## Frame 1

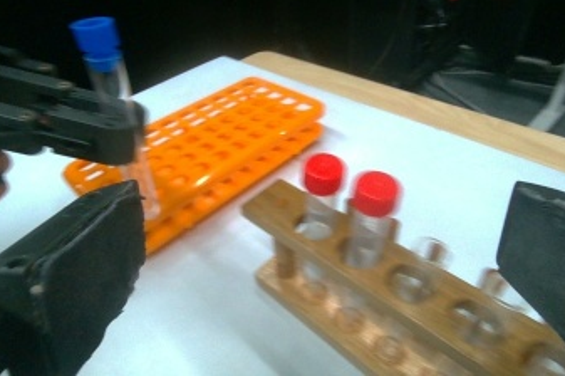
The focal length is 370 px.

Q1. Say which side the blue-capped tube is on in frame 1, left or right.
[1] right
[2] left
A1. 2

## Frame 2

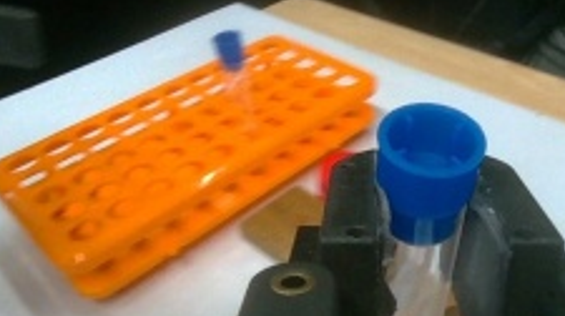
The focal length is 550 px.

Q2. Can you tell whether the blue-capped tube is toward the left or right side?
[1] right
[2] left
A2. 1

